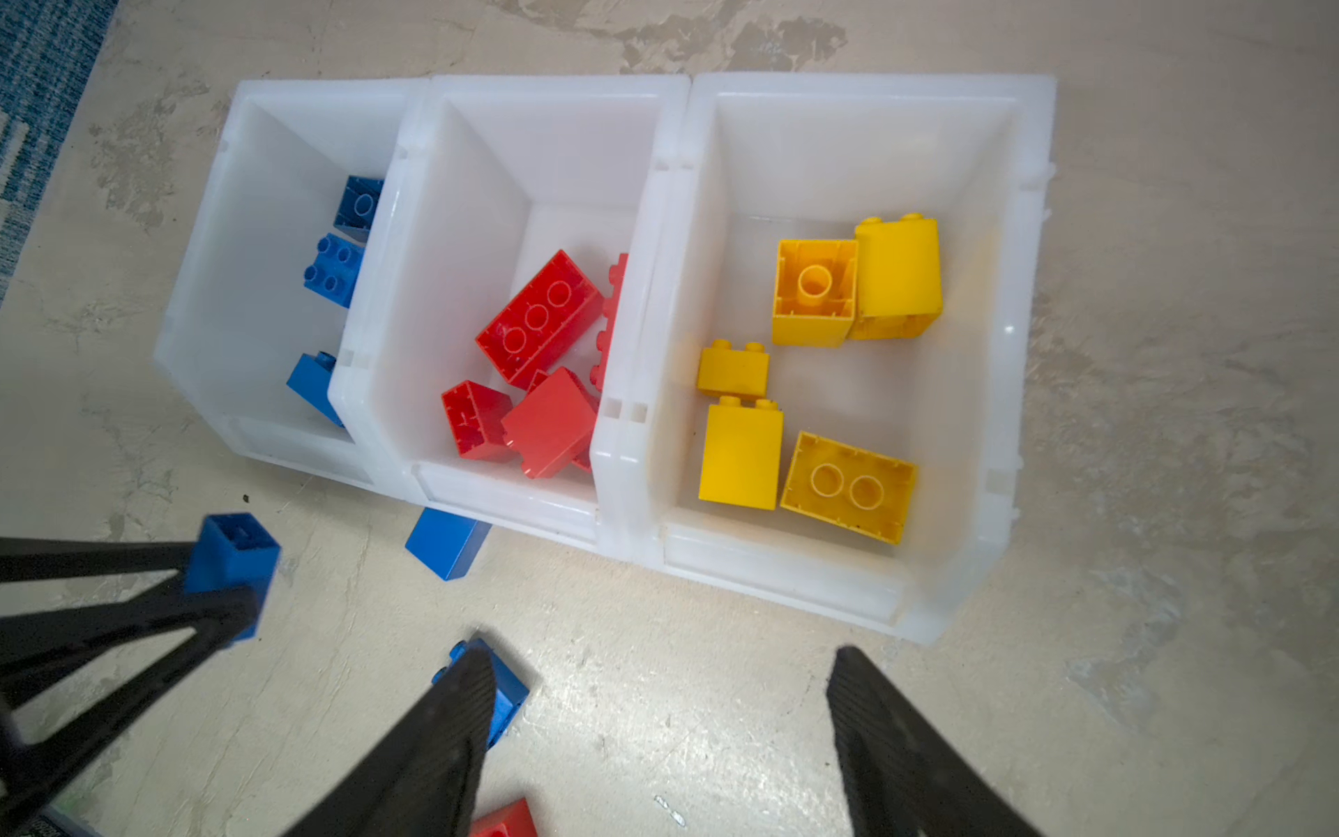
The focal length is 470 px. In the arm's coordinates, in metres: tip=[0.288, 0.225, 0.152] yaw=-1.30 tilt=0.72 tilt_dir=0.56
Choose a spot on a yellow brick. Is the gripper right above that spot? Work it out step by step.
Yellow brick: at (741, 457)
Spot straight below the gripper: (728, 587)
Offset right in the image ≈ 0.011 m
Offset up in the image ≈ 0.053 m
Image right, in the arm's axes = (cos(yaw), sin(yaw)) = (cos(-1.30), sin(-1.30)) = (0.267, -0.964)
Image up, in the arm's axes = (-sin(yaw), cos(yaw)) = (0.964, 0.267)
Move = offset right × image right + offset up × image up = 0.011 × (0.267, -0.964) + 0.053 × (0.964, 0.267) = (0.054, 0.004) m
New position = tip + move = (0.288, 0.225) + (0.054, 0.004) = (0.342, 0.229) m
Length of the move = √(0.054² + 0.004²) = 0.054 m
Lined up (within 0.02 m)? 0.054 ≥ 0.02, so no
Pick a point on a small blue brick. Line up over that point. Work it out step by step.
Small blue brick: at (234, 556)
Spot straight below the gripper: (728, 587)
Offset right in the image ≈ -0.188 m
Offset up in the image ≈ 0.018 m
Image right, in the arm's axes = (cos(yaw), sin(yaw)) = (cos(-1.30), sin(-1.30)) = (0.267, -0.964)
Image up, in the arm's axes = (-sin(yaw), cos(yaw)) = (0.964, 0.267)
Move = offset right × image right + offset up × image up = -0.188 × (0.267, -0.964) + 0.018 × (0.964, 0.267) = (-0.033, 0.186) m
New position = tip + move = (0.288, 0.225) + (-0.033, 0.186) = (0.255, 0.411) m
Length of the move = √((-0.033)² + 0.186²) = 0.189 m
Lined up already (within 0.02 m)? 0.189 ≥ 0.02, so no
